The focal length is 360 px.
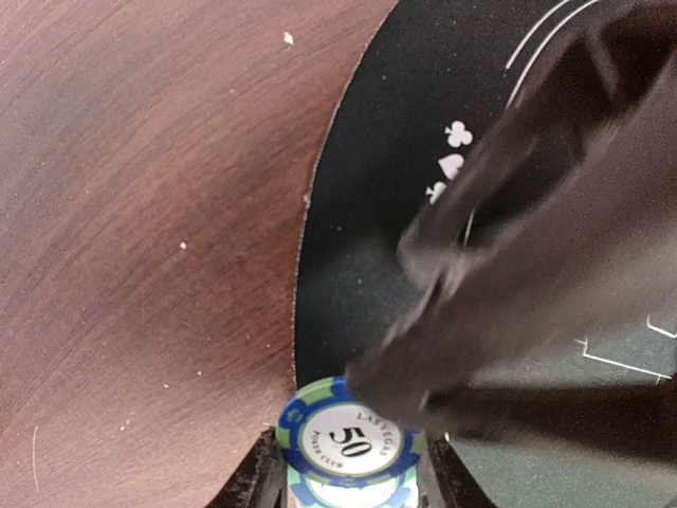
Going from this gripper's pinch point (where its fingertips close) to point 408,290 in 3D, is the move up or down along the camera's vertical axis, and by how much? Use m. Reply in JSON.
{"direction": "up", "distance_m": 0.044}

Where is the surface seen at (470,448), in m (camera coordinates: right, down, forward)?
(0.049, 0.073, 0.123)

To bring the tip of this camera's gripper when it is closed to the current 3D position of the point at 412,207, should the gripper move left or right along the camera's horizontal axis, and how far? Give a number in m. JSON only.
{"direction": "right", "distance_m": 0.019}

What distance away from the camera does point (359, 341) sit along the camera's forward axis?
0.115 meters

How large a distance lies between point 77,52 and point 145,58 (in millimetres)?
37

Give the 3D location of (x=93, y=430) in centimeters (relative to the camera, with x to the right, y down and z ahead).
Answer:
(-11.0, 7.2, 11.5)

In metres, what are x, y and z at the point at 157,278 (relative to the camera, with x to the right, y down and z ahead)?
(-0.066, 0.005, 0.111)

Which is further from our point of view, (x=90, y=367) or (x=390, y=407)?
(x=90, y=367)

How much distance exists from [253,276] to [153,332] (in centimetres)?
4.4

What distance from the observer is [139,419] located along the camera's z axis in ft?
0.380

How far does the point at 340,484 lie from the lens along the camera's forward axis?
0.087m

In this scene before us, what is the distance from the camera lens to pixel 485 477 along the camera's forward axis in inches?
4.94

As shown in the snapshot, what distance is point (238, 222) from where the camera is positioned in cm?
11.1

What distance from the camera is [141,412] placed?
0.116 m

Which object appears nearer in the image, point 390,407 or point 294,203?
point 390,407

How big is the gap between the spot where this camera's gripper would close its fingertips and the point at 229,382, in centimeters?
5.0

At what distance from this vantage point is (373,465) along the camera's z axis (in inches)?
3.38

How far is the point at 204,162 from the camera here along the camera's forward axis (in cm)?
10.8

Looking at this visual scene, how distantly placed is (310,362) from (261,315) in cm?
2.2

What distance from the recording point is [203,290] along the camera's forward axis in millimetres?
112

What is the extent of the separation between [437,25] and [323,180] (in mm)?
71

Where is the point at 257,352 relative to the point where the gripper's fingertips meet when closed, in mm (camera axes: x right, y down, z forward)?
(-32, -22, 22)

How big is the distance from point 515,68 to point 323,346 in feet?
0.399

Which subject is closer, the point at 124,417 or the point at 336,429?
the point at 336,429

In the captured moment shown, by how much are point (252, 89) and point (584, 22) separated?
5.61 inches
